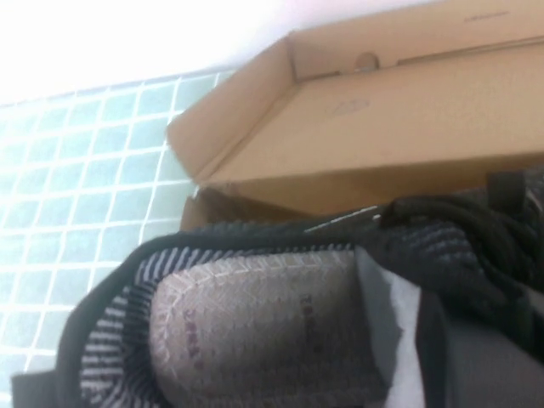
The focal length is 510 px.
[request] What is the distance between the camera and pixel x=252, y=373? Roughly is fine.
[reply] 13 cm
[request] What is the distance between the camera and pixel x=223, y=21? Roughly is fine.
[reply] 47 cm
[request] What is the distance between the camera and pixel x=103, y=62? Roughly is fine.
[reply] 56 cm
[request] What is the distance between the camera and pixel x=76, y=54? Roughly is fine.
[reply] 56 cm
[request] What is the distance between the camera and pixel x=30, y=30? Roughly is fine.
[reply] 54 cm
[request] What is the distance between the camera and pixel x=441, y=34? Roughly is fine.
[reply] 42 cm
